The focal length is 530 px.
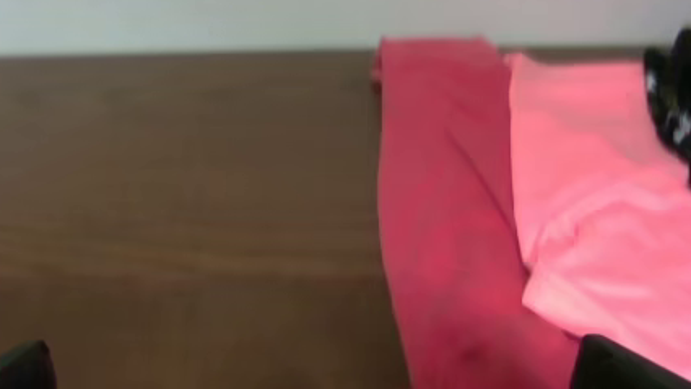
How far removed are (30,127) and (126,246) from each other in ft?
0.69

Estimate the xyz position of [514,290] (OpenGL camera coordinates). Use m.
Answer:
(0.096, -0.055, -0.310)

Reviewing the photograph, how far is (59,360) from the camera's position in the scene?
0.27 meters

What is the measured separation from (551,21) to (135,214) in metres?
0.47

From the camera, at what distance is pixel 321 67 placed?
55.2 cm

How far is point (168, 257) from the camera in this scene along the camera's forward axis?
1.086 ft

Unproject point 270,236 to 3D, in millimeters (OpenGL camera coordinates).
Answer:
(-50, -28, -347)

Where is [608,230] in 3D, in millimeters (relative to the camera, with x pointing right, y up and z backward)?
(168, -23, -349)

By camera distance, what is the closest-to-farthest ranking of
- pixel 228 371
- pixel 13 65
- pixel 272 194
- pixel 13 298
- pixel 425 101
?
1. pixel 228 371
2. pixel 13 298
3. pixel 272 194
4. pixel 425 101
5. pixel 13 65

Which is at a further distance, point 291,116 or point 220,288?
point 291,116

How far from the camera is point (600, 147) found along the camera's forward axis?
0.42 meters

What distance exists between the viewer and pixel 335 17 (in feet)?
1.87

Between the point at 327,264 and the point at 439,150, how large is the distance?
0.474 feet

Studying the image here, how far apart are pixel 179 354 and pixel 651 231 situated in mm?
299

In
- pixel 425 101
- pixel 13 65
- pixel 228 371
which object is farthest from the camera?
pixel 13 65

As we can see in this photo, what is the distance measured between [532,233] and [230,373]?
0.670 feet

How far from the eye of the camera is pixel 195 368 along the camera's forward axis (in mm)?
269

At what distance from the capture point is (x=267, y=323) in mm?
292

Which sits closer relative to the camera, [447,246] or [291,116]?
[447,246]

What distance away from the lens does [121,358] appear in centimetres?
27.2

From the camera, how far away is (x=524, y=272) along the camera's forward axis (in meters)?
0.32

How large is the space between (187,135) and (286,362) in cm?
24.5

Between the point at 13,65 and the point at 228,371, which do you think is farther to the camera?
the point at 13,65
